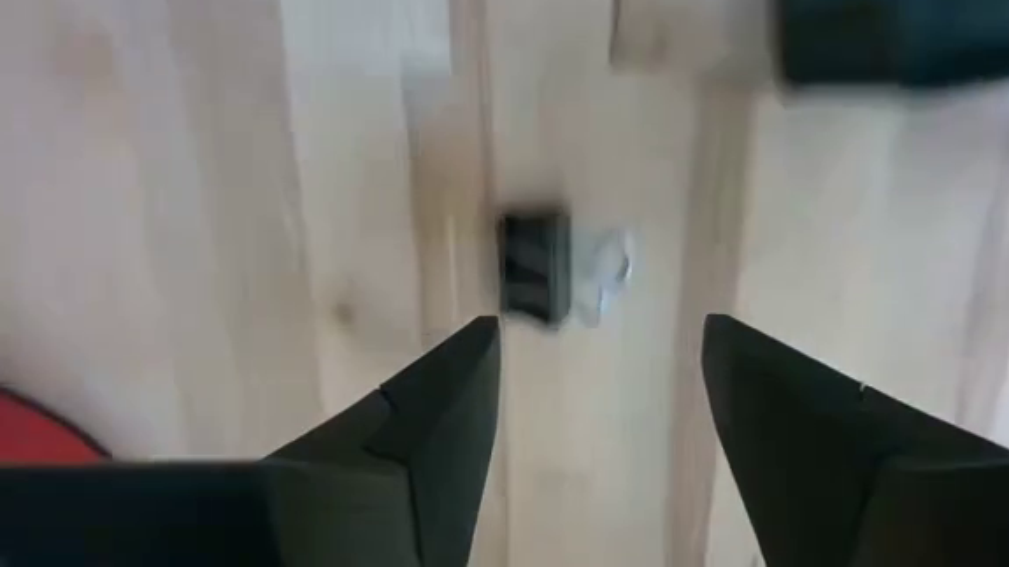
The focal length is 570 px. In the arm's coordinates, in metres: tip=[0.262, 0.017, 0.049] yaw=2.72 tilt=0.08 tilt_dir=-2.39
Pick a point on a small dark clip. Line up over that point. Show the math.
Small dark clip: pixel (534, 265)
Going straight down, the gripper lands at: (587, 254)
Offset right in the picture ≈ -0.016 m
Offset up in the picture ≈ -0.002 m
Picture right, in the arm's axes = (cos(yaw), sin(yaw)) = (cos(2.72), sin(2.72)) = (-0.912, 0.409)
Picture up, in the arm's axes = (-sin(yaw), cos(yaw)) = (-0.409, -0.912)
Move = offset right * picture right + offset up * picture up = -0.016 * (-0.912, 0.409) + (-0.002) * (-0.409, -0.912) = (0.015, -0.005) m
New position = tip + move = (0.262, 0.017) + (0.015, -0.005) = (0.277, 0.012) m
Distance to move = sqrt(0.015^2 + (-0.005)^2) = 0.016 m
Lined up already (within 0.02 m)? 0.016 < 0.02, so yes
